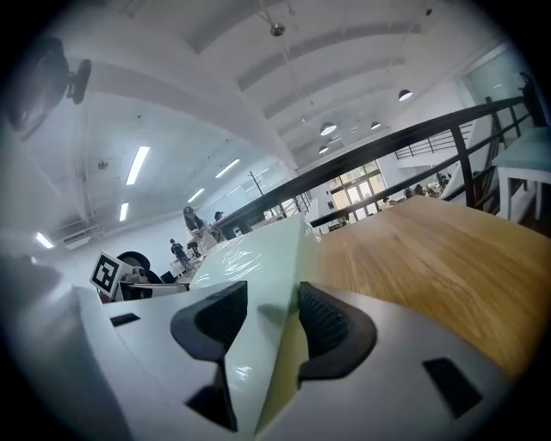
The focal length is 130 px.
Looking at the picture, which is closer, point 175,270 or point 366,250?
point 366,250

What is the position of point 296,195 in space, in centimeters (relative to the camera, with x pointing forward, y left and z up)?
(64.4, -11.4, 12.4)

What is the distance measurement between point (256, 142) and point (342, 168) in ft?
8.085

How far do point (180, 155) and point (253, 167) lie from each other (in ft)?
10.364

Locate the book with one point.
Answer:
[259,257]

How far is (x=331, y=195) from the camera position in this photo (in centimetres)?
750.0

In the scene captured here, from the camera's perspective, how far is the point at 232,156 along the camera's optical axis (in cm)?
534.0

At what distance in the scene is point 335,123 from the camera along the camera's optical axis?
5.163 m

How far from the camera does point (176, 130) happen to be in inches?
98.79

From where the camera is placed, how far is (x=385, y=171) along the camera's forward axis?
5.932 meters

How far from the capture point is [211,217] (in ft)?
22.774

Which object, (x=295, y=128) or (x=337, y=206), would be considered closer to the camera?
(x=295, y=128)

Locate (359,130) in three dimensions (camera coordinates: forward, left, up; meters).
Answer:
(5.268, -4.438, 4.631)

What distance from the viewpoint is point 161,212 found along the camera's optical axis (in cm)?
529.5

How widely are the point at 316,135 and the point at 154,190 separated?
8.150 m

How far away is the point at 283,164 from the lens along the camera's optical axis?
4959 mm

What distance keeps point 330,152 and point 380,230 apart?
7853 millimetres

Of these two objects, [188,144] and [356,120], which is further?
[356,120]
